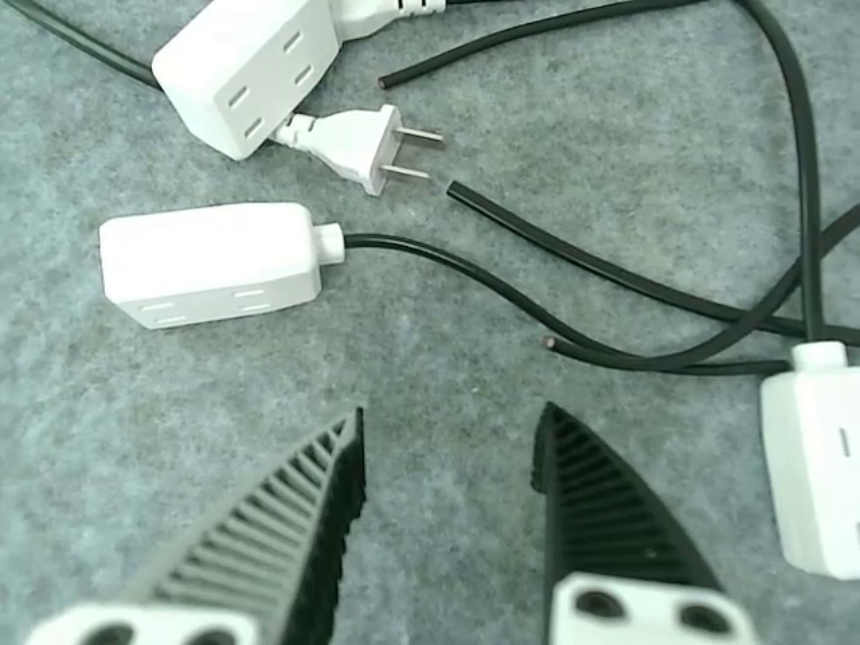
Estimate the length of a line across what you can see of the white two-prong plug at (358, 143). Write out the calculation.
Physical size ≈ 2.1 cm
Opposite edges: (340, 175), (376, 112)
Size in the image = √((376 - 340)² + (175 - 112)²) = 73 px
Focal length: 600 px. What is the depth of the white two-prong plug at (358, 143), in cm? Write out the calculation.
Depth = focal length · physical size / size in the image = 600 · 2.1 / 73 = 17.3 cm
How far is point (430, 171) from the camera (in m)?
0.187
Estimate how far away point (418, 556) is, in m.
0.156
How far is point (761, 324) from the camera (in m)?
0.174
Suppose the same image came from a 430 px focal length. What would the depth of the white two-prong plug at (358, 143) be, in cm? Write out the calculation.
Depth = focal length · physical size / size in the image = 430 · 2.1 / 73 = 12.4 cm
